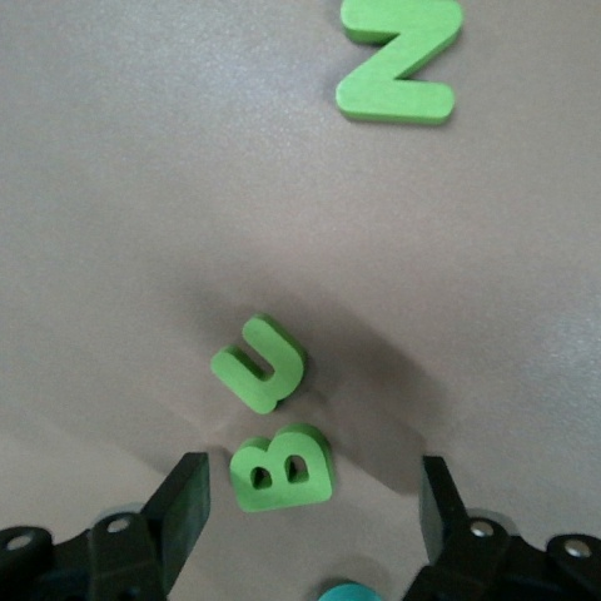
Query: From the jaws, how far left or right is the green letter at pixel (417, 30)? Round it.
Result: 1 in right
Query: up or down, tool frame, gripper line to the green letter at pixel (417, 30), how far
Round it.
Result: 5 in up
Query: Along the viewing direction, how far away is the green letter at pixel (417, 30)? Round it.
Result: About 5 in
